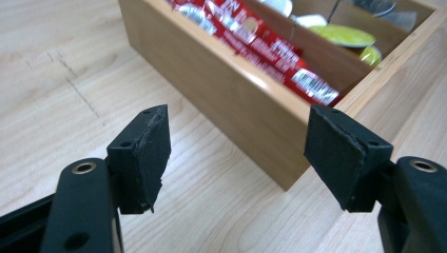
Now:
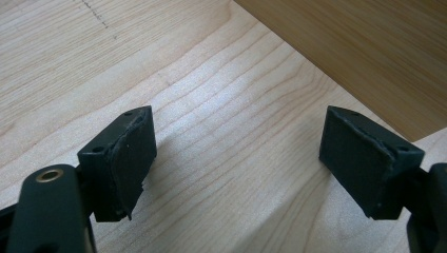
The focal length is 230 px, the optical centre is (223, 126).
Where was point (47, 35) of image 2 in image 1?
[56, 122]
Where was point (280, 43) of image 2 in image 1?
[212, 128]
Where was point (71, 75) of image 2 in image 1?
[72, 151]
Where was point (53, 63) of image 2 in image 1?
[60, 143]
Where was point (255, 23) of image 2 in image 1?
[197, 114]
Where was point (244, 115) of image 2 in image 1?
[186, 177]
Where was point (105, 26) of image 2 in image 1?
[97, 116]
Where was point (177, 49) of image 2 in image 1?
hidden
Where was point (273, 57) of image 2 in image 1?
[207, 138]
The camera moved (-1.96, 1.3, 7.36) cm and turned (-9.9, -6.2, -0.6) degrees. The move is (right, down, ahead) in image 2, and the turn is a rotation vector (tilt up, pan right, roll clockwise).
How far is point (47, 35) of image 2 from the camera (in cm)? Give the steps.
Match in image 1: (56, 122)
Lens distortion: small
Corrected for the turn = (56, 122) rotated by (9.9, 6.2, 0.6) degrees = (89, 82)
Parallax in y = 82 - 35 = 47 px
Pixels from centre = 82 - 126 = -44 px
Depth = (focal length * move down - pixels from centre * move ahead) / parallax = (230 * 1.3 - (-44) * 7.36) / 47 = (299 - (-323.84)) / 47 = 622.84 / 47 = 13.3 cm
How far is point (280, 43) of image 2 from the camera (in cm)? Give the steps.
Match in image 1: (212, 128)
Lens distortion: small
Corrected for the turn = (212, 128) rotated by (9.9, 6.2, 0.6) degrees = (237, 88)
Parallax in y = 88 - 43 = 45 px
Pixels from centre = 88 - 126 = -38 px
Depth = (focal length * move down - pixels from centre * move ahead) / parallax = (230 * 1.3 - (-38) * 7.36) / 45 = (299 - (-279.68)) / 45 = 578.68 / 45 = 12.9 cm
